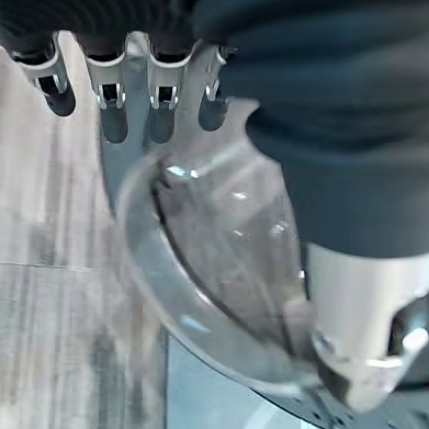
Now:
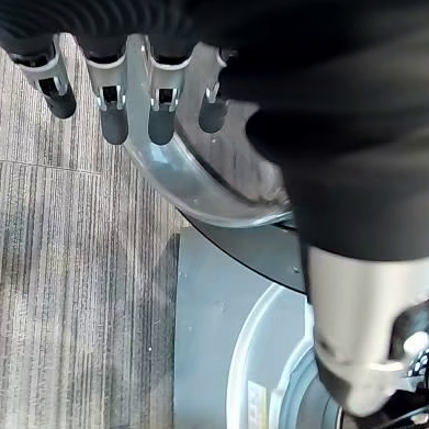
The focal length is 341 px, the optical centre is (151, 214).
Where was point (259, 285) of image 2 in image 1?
[253, 398]
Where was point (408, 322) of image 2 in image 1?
on the gripper
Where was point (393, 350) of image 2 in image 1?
on the gripper
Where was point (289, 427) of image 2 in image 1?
out of view
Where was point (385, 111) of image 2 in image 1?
on the gripper
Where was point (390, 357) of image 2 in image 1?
on the gripper
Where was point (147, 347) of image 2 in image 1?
out of view
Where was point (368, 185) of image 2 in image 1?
on the gripper
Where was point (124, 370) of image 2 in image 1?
out of view
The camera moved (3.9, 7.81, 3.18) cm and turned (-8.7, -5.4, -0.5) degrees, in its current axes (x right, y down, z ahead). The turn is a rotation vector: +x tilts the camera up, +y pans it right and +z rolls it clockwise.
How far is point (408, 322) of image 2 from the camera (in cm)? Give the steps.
In image 1: it moves with the camera, so can't triangulate
Depth by eye ≈ 8.1 cm
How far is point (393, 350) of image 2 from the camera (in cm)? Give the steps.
In image 1: it moves with the camera, so can't triangulate
Depth by eye ≈ 8.8 cm
